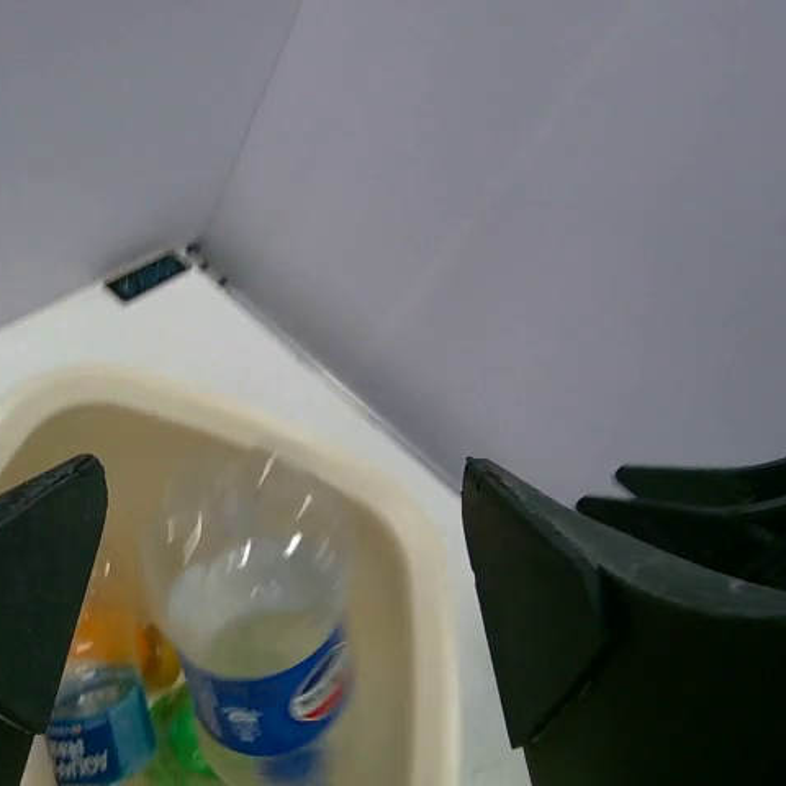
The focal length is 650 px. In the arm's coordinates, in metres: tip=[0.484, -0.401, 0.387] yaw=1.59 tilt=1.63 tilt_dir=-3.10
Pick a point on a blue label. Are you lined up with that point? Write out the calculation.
Blue label: at (103, 745)
Going straight down, the gripper lands at: (93, 732)
Offset right in the image ≈ 0.006 m
Offset up in the image ≈ -0.004 m
Image right, in the arm's axes = (cos(yaw), sin(yaw)) = (cos(1.59), sin(1.59)) = (-0.019, 1.000)
Image up, in the arm's axes = (-sin(yaw), cos(yaw)) = (-1.000, -0.019)
Move = offset right · image right + offset up · image up = 0.006 · (-0.019, 1.000) + (-0.004) · (-1.000, -0.019) = (0.004, 0.006) m
Target = tip + move = (0.484, -0.401) + (0.004, 0.006) = (0.488, -0.395) m
Distance to move = √(0.004² + 0.006²) = 0.007 m
Lined up (within 0.02 m)? 0.007 < 0.02, so yes
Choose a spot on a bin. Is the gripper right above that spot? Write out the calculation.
Bin: at (149, 429)
Going straight down, the gripper lands at: (93, 732)
Offset right in the image ≈ -0.018 m (measured parallel to the ground, though from here the point appears right of the landing spot)
Offset up in the image ≈ 0.088 m
Image right, in the arm's axes = (cos(yaw), sin(yaw)) = (cos(1.59), sin(1.59)) = (-0.019, 1.000)
Image up, in the arm's axes = (-sin(yaw), cos(yaw)) = (-1.000, -0.019)
Move = offset right · image right + offset up · image up = -0.018 · (-0.019, 1.000) + 0.088 · (-1.000, -0.019) = (-0.088, -0.020) m
Target = tip + move = (0.484, -0.401) + (-0.088, -0.020) = (0.396, -0.421) m
Distance to move = √((-0.088)² + (-0.020)²) = 0.090 m
Lined up (within 0.02 m)? 0.090 ≥ 0.02, so no
